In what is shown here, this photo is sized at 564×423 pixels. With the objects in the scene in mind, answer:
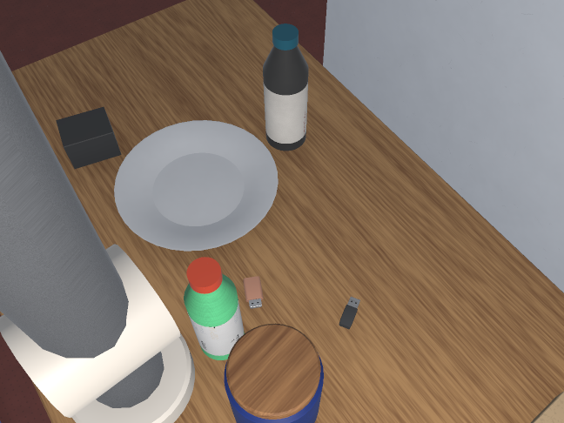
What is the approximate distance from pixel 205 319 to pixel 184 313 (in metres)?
0.130

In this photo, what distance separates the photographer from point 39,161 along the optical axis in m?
0.270

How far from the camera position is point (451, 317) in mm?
634

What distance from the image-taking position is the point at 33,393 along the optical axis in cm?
137.1

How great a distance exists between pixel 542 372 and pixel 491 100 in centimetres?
48.0

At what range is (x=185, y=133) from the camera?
2.536ft

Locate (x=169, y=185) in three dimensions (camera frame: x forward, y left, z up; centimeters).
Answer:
(73.7, 14.6, 3.3)

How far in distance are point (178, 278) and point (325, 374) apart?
0.205 metres

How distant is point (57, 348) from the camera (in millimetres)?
401

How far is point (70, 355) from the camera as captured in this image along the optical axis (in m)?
0.417

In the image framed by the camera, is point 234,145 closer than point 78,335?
No

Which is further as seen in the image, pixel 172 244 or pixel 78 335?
pixel 172 244

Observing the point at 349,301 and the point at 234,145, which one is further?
the point at 234,145

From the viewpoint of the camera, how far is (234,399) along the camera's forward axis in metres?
0.485

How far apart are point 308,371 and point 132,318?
155mm

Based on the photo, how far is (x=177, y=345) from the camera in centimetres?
58.4

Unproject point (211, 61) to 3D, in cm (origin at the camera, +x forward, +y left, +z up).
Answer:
(87.4, 10.7, 23.0)
